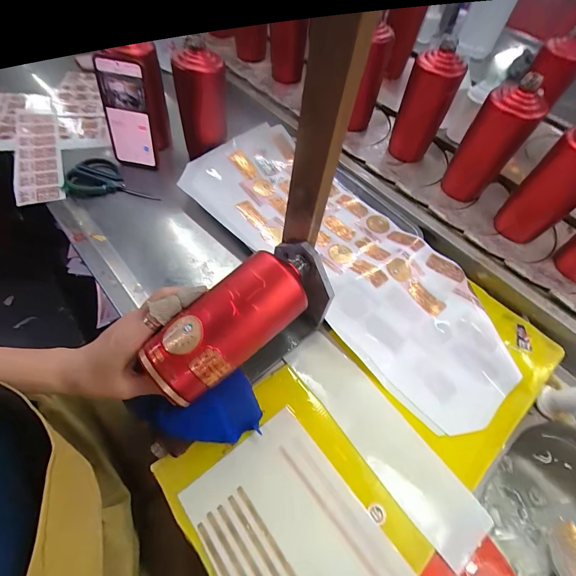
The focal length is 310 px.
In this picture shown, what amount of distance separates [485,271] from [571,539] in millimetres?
391

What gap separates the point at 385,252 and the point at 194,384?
1.206 feet

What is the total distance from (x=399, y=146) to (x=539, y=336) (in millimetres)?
442

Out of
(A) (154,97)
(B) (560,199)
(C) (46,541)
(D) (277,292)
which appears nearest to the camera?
(C) (46,541)

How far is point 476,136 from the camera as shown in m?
0.504

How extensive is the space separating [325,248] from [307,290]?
15.2 centimetres

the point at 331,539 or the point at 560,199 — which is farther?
the point at 560,199

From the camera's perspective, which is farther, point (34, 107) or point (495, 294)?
point (34, 107)

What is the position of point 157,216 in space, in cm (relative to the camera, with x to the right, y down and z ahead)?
(-22.8, -12.5, 54.2)

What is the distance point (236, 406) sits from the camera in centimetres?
33.8

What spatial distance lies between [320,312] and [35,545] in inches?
12.57

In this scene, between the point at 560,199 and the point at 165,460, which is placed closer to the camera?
the point at 165,460

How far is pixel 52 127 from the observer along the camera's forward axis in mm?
653

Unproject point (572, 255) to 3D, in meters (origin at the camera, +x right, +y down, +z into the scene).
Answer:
(0.456, -0.052, 0.497)

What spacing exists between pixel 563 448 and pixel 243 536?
0.447m

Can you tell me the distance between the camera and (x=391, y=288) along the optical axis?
18.84 inches

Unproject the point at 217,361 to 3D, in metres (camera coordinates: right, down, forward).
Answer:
(-0.067, 0.070, 0.296)

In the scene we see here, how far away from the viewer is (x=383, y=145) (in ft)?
2.218

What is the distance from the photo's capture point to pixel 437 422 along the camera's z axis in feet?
1.267

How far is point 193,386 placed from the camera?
294 mm

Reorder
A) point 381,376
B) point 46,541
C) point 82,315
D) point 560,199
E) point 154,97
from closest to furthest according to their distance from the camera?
point 46,541 → point 381,376 → point 560,199 → point 154,97 → point 82,315

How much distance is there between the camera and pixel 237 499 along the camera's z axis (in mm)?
317

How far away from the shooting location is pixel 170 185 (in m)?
0.540
